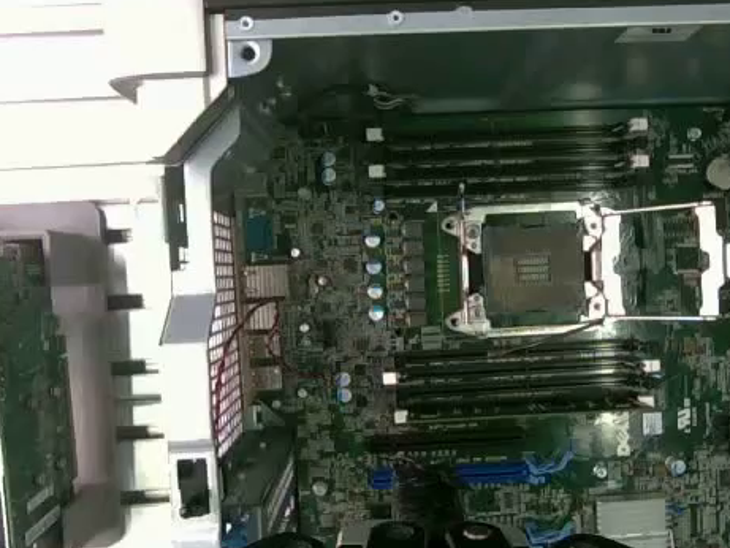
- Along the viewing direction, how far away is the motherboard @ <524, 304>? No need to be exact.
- Looking through the camera, the motherboard @ <524, 304> is about 354 mm away.
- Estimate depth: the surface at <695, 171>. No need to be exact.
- The distance from the camera to the surface at <695, 171> comes out to 353 mm.
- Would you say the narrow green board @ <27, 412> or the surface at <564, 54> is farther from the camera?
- Seen from the camera, of the narrow green board @ <27, 412> and the surface at <564, 54> the further one is the narrow green board @ <27, 412>.
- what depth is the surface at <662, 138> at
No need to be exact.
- Relative to the camera, the surface at <662, 138> sits at a depth of 353 mm.
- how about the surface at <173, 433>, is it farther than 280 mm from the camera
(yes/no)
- no
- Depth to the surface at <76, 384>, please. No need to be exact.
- The surface at <76, 384> has a depth from the camera of 376 mm.
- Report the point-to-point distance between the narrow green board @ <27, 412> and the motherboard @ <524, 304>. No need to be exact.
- Straight-line distance, the narrow green board @ <27, 412> to the motherboard @ <524, 304>: 270 mm.
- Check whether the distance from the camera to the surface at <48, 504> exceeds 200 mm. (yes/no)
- yes
